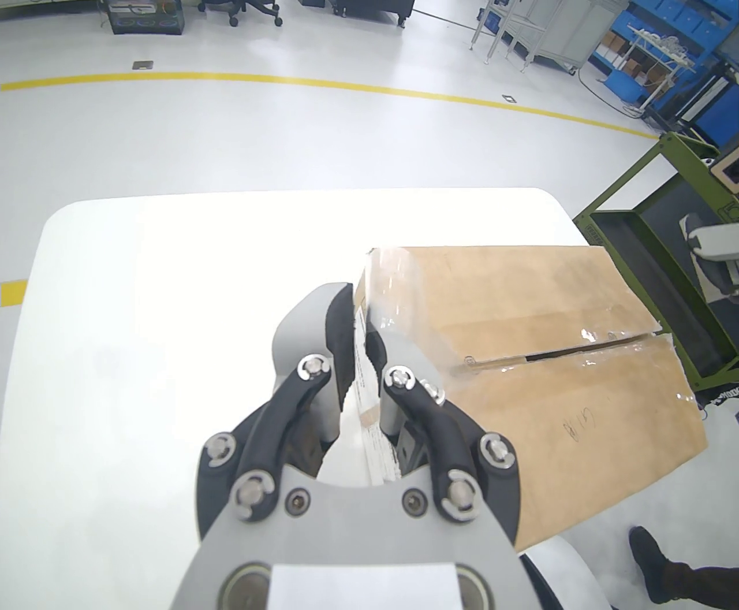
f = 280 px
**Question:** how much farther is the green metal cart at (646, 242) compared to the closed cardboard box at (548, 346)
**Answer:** 30.3 inches

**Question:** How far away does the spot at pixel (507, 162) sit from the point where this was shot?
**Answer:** 76.5 inches

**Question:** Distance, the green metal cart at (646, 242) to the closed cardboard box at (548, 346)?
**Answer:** 50.3 inches

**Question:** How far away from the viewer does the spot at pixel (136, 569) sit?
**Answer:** 8.4 inches

